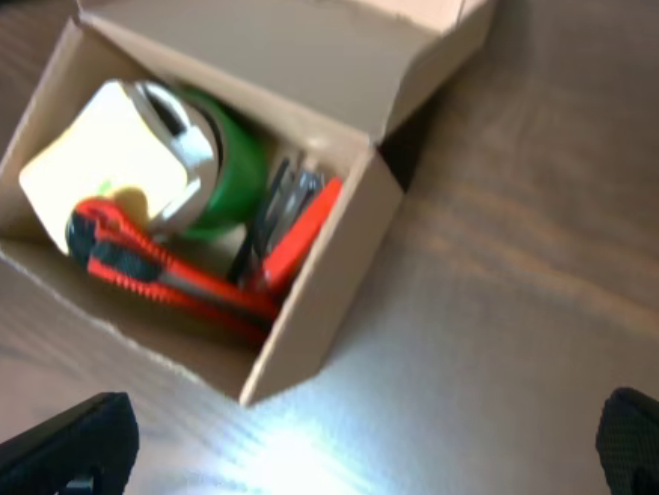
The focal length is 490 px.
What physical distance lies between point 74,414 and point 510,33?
318 millimetres

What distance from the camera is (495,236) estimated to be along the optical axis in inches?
11.60

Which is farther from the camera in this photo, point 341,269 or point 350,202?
point 341,269

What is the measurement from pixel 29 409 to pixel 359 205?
1.021 feet

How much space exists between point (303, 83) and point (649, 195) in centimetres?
20.7

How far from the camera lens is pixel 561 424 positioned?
0.893 feet

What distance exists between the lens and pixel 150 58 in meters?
0.286

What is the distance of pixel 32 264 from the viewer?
0.279m

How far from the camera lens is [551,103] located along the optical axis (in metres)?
0.293

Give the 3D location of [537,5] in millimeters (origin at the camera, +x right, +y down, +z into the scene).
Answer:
(133, -155, 302)

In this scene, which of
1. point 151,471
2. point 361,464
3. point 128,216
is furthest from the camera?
point 151,471

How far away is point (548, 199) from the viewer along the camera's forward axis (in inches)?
11.33

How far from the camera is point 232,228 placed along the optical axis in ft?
1.095

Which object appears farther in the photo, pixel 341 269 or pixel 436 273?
pixel 436 273

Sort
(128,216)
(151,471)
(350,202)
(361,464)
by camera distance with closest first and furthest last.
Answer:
(350,202) < (128,216) < (361,464) < (151,471)

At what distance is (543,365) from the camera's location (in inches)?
10.96

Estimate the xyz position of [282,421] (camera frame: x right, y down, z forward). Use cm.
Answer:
(-3.0, 11.3, 32.1)

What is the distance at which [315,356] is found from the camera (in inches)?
11.54

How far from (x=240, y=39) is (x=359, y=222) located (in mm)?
121

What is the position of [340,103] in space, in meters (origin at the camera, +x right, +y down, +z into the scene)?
(0.005, -0.067, 0.228)

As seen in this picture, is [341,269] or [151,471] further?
[151,471]

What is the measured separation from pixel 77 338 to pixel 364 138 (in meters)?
0.279

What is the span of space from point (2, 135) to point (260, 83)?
291 millimetres
